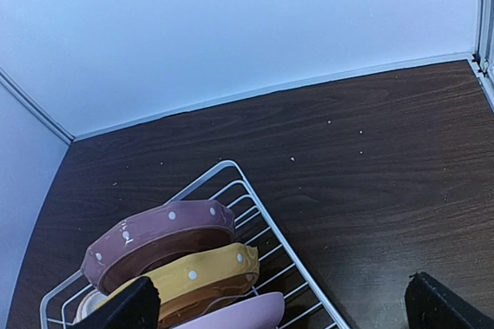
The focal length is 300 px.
1. What is the forward (approach-axis) distance from the jaw tips to the light pink plate at (236,327)? Round it.
about 5 cm
2. Which way must you shift to be aligned with the light pink plate at (236,327): left or right?
left
3. What's the image-vertical offset of the light pink plate at (236,327) from the gripper's line in the wrist camera? Round it.
down: 11 cm
